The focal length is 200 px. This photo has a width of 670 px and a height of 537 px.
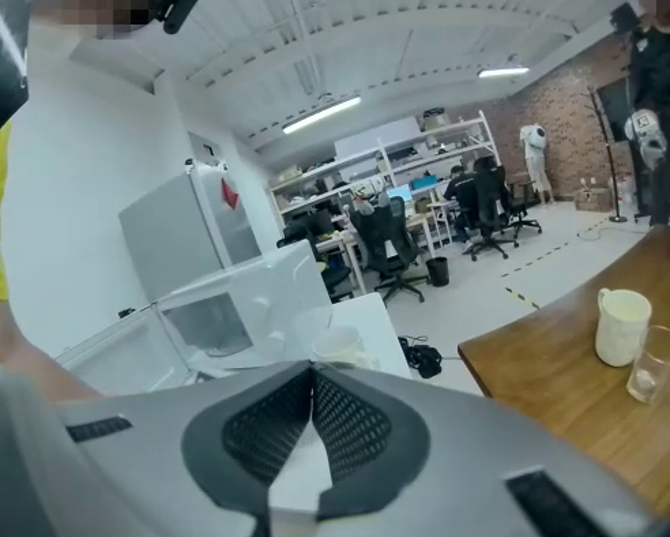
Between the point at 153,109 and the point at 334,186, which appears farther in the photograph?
the point at 334,186

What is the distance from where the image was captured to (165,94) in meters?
1.055

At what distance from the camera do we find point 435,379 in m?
1.138

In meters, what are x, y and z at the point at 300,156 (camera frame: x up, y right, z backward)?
(2.264, -0.663, -3.757)

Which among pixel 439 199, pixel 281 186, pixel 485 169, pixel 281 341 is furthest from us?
pixel 281 186

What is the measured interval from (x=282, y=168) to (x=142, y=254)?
12.755ft

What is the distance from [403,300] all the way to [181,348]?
1999 mm

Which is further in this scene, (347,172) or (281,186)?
(347,172)

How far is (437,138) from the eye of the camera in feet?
10.210

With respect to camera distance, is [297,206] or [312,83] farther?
[297,206]

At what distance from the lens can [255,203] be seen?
263.4 centimetres

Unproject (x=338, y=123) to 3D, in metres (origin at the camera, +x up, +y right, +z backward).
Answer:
(2.608, 0.115, -3.236)

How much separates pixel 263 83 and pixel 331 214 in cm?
223.7

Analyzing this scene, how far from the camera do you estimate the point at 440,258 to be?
2.187m

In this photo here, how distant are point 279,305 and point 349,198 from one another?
259.4cm

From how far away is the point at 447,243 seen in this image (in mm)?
3279

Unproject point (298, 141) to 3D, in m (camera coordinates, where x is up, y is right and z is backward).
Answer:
(2.331, -0.618, -3.332)

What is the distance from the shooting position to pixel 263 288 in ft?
1.156

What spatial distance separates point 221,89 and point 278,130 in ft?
5.273

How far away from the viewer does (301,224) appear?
2574mm

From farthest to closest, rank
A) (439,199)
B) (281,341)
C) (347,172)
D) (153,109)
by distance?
(347,172) > (439,199) > (153,109) > (281,341)

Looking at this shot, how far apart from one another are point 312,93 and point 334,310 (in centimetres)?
325.5

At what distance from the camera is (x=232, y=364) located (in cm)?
47.2
